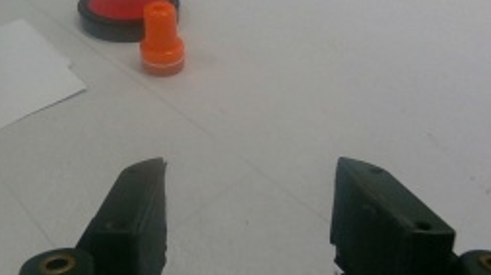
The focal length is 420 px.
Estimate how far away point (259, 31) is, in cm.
29.1
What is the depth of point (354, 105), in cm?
23.7
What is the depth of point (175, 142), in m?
0.213
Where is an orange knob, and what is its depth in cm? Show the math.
Location: (160, 47)
Edges: (162, 2), (162, 74)
Size in the image = 74 − 2 = 72 px
Physical size ≈ 3.9 cm
Distance = focal length × physical size / size in the image = 420 × 3.9 / 72 = 22.8 cm
